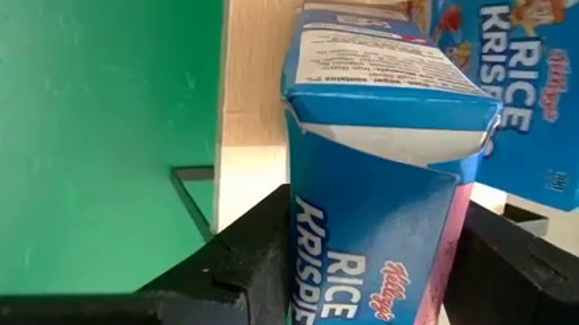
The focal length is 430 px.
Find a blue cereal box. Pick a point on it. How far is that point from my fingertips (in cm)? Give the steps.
Where the fingertips would meet: pixel (372, 207), depth: about 10.9 cm
Blue cereal box: pixel (393, 120), depth: about 6.9 cm
Ahead = object depth - fingertip depth = 6.9 - 10.9 = -4.0 cm
Right of the fingertips: about 0.0 cm
Down from the fingertips: about -2.1 cm
Total distance = sqrt(ahead^2 + right^2 + down^2) = sqrt((-4.0)^2 + 0.0^2 + (-2.1)^2) = 4.5 cm
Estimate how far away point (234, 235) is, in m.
0.075
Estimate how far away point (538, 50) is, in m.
0.139
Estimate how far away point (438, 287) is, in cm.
8.2
